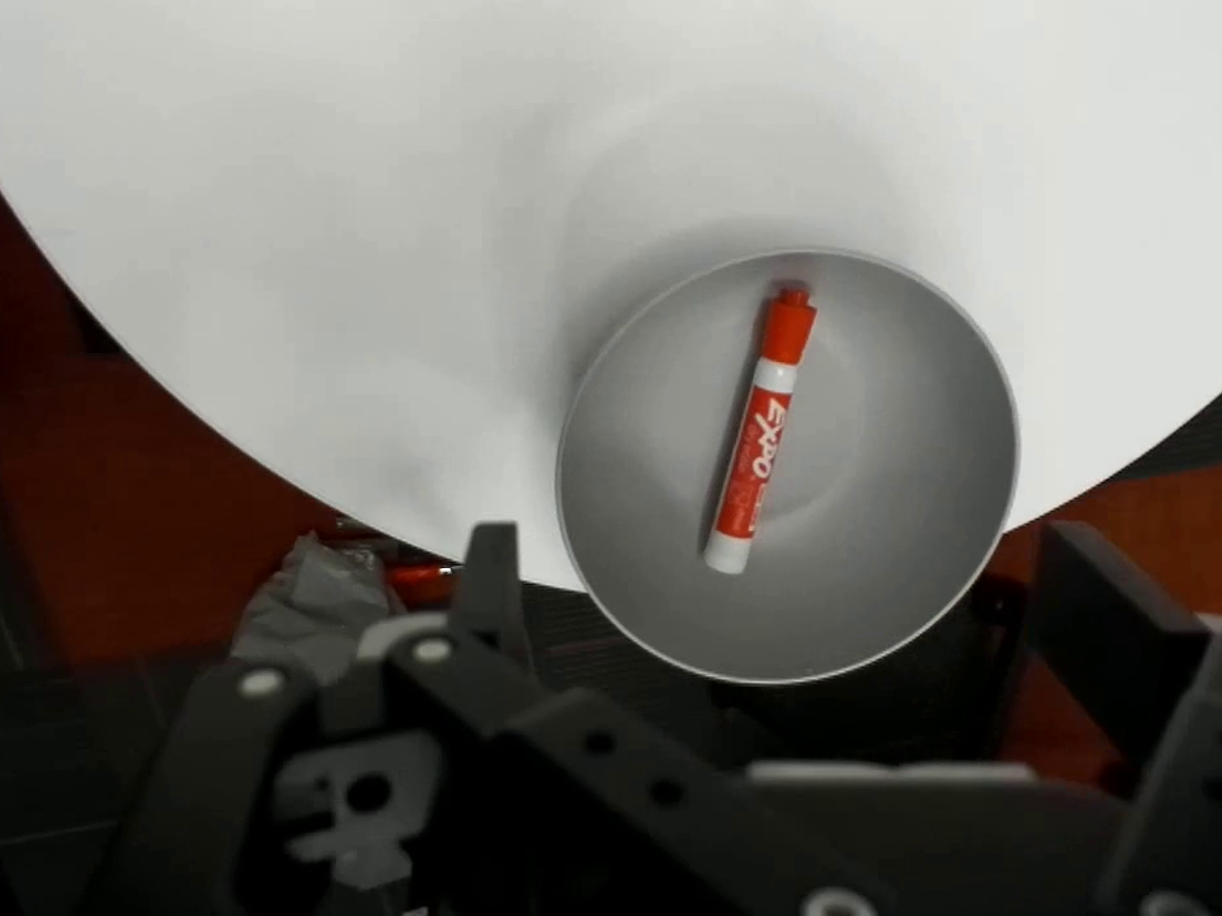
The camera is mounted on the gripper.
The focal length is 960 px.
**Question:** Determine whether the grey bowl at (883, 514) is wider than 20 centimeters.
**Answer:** nope

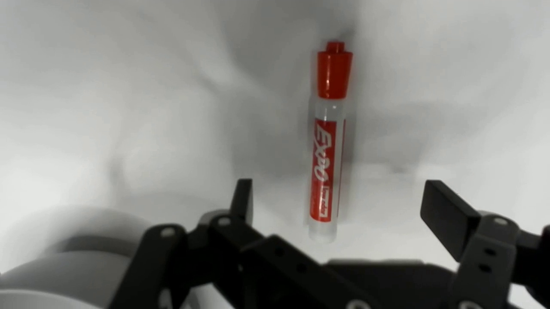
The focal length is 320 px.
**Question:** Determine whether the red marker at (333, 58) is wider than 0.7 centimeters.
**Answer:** yep

